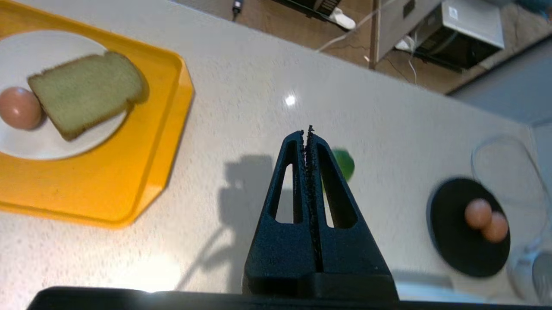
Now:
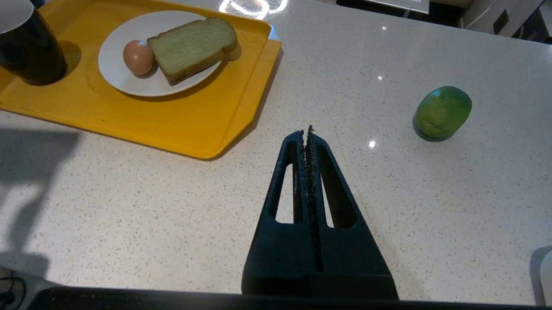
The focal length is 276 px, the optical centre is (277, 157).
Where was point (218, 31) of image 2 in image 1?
[120, 75]
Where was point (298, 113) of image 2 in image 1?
[211, 168]
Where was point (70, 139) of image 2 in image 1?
out of view
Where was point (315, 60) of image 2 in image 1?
[227, 103]
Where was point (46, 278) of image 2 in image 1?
out of view
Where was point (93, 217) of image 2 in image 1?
out of view
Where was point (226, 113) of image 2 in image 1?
[136, 172]
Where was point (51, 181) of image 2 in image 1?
out of view
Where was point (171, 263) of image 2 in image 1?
out of view
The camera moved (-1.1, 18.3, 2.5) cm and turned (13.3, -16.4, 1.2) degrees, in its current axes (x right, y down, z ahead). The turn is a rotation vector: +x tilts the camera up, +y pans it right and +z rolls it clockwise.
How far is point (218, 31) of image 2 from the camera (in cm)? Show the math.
In image 1: (120, 75)
Lens distortion: small
Without the rotation = (120, 75) rotated by (-13.3, 16.4, -1.2) degrees = (215, 149)
Shift in y = 149 − 31 = 118 px
Pixels from centre = 149 − 157 = -8 px
Depth = (focal length × move down − pixels from centre × move ahead) / shift = (276 × 18.3 − (-8) × 2.5) / 118 = (5050.8 − (-20)) / 118 = 5070.8 / 118 = 43.0 cm
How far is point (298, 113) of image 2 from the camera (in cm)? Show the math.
In image 1: (211, 168)
Lens distortion: small
Without the rotation = (211, 168) rotated by (-13.3, 16.4, -1.2) degrees = (292, 234)
Shift in y = 234 − 113 = 121 px
Pixels from centre = 234 − 157 = 77 px
Depth = (focal length × move down − pixels from centre × move ahead) / shift = (276 × 18.3 − 77 × 2.5) / 121 = (5050.8 − 192.5) / 121 = 4858.3 / 121 = 40.2 cm
